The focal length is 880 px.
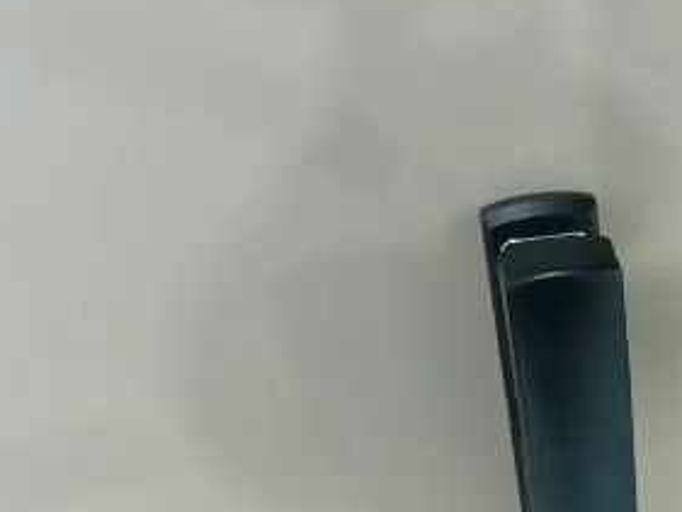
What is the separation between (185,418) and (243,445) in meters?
0.02

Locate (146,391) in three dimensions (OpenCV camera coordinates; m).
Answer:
(-0.061, 0.041, 0.268)

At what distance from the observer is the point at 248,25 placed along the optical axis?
243 millimetres

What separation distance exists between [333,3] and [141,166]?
0.236 feet

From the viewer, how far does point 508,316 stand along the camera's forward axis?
0.651 feet

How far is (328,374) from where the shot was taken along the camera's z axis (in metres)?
0.26

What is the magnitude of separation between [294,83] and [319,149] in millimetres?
20

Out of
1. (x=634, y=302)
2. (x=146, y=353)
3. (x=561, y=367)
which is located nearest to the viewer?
(x=561, y=367)

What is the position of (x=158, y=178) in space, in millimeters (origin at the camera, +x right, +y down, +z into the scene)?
(-53, -23, 255)

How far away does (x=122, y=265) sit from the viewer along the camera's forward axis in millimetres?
261

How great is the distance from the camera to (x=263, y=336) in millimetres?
260

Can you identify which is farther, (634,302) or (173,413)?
(173,413)

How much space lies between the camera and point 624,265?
244 millimetres

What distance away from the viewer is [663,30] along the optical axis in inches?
9.03

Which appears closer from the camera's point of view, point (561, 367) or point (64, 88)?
point (561, 367)

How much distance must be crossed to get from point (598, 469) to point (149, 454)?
14.2 centimetres

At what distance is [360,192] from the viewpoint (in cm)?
24.9

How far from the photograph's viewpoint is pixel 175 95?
0.25 meters

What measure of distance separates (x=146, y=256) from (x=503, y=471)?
0.413 ft

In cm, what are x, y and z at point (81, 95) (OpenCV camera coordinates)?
(-7.8, -4.8, 25.2)

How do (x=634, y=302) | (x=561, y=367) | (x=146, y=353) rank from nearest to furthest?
(x=561, y=367) < (x=634, y=302) < (x=146, y=353)

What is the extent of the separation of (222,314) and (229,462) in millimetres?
48

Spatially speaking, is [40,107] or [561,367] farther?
[40,107]
